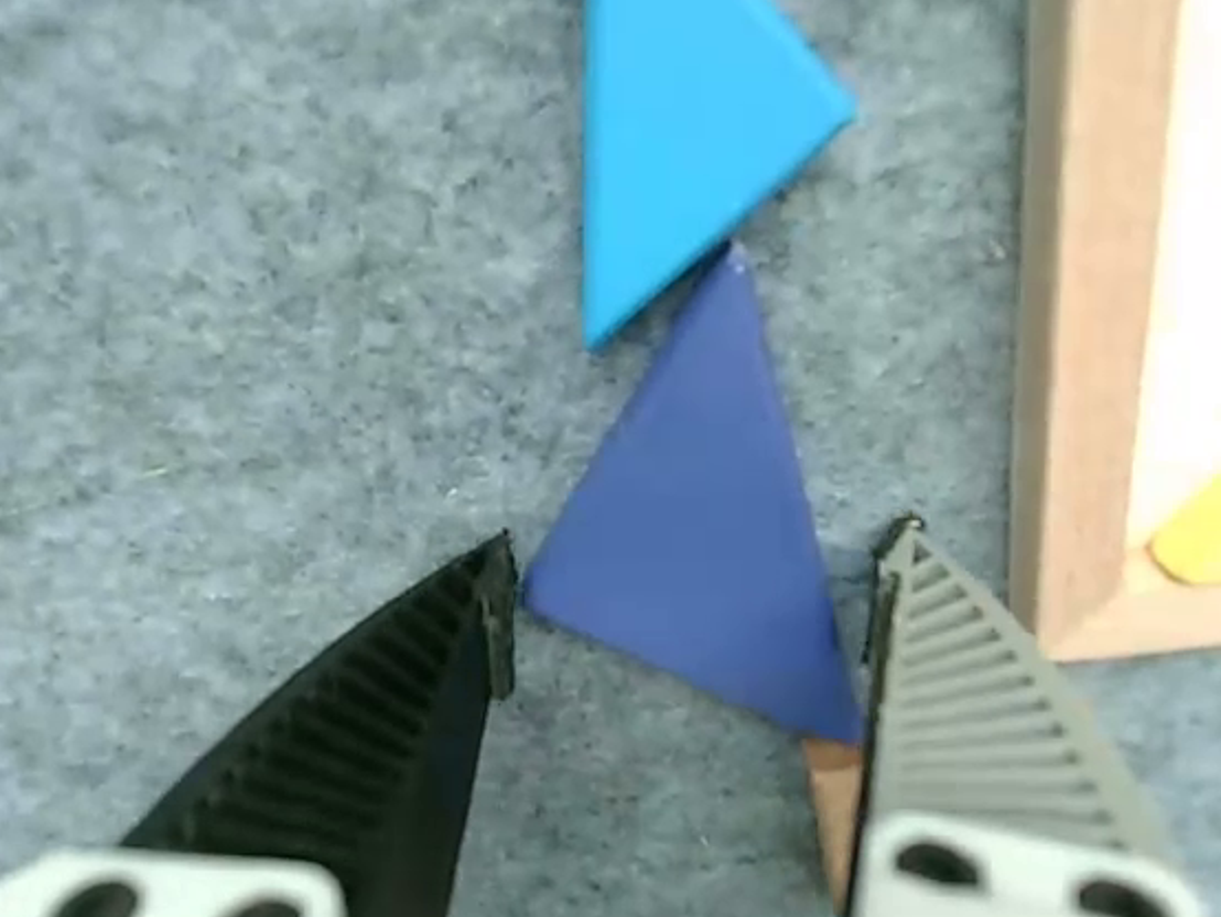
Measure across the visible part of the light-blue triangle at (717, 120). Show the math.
Physical size ≈ 2.3 cm
Edges: (585, 120), (847, 120)
Size in the image = 847 − 585 = 262 px
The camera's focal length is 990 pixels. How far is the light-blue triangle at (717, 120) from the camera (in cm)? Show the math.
Distance from the camera = focal length × physical size ÷ size in the image = 990 × 2.3 ÷ 262 = 8.7 cm
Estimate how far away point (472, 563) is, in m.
0.118
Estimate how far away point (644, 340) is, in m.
0.110
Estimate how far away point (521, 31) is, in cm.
9.6
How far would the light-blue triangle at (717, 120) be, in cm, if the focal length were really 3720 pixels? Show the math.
Distance from the camera = focal length × physical size ÷ size in the image = 3720 × 2.3 ÷ 262 = 32.7 cm
